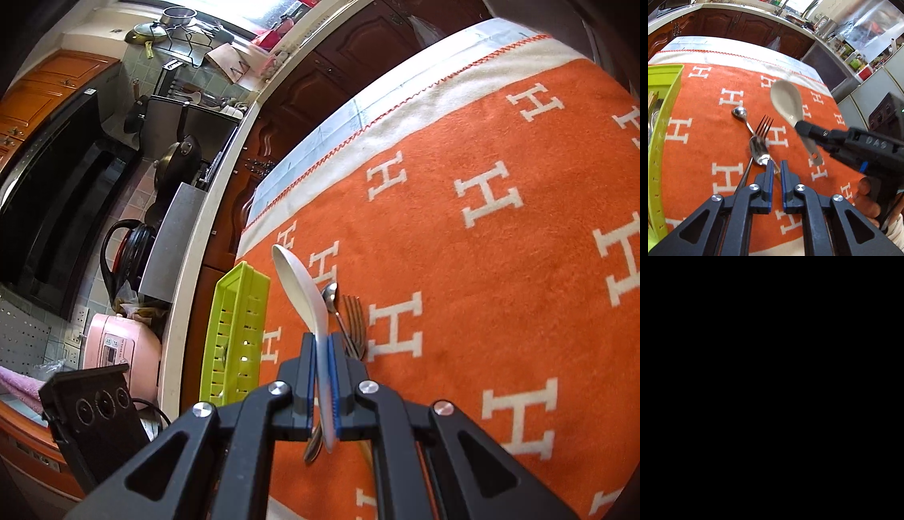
[request] what is distance of the pink rice cooker @ <120, 348> to the camera
[reply] 39.0 centimetres
[request] what is distance of point <375, 362> to the camera
[reply] 16.8 centimetres
[request] what is distance of the green tray @ <236, 332> to the camera
[reply] 28.0 centimetres
[request] what is distance of the white spoon @ <300, 288> to the camera
[reply] 13.8 centimetres
[request] what is distance of the orange cloth @ <500, 260> to the camera
[reply] 11.9 centimetres
[request] what is distance of point <219, 248> to the camera
[reply] 57.8 centimetres
[request] Depth reading at point <426, 173>?
[reply] 18.3 centimetres
[request] how far apart the green tray @ <236, 332> and the white spoon @ <300, 288>
[reply] 17.9 centimetres
